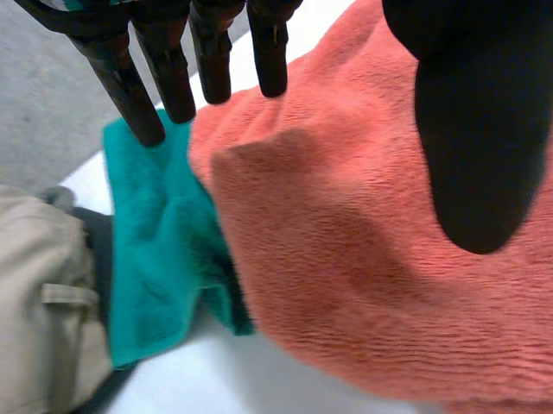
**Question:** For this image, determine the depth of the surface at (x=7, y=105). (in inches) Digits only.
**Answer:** 19.6

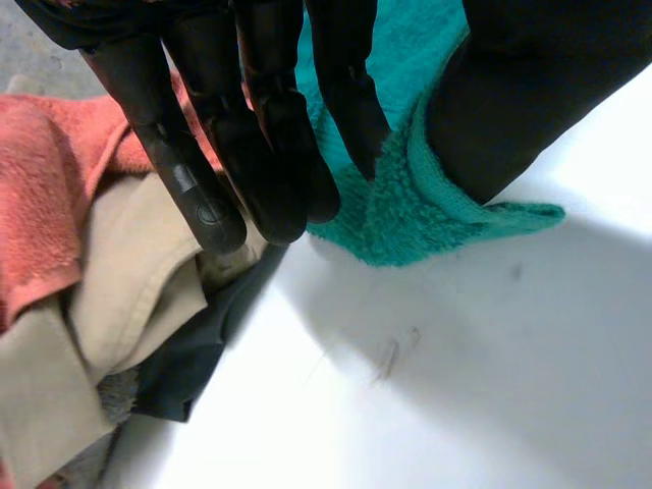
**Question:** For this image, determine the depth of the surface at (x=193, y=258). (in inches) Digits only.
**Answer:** 7.6

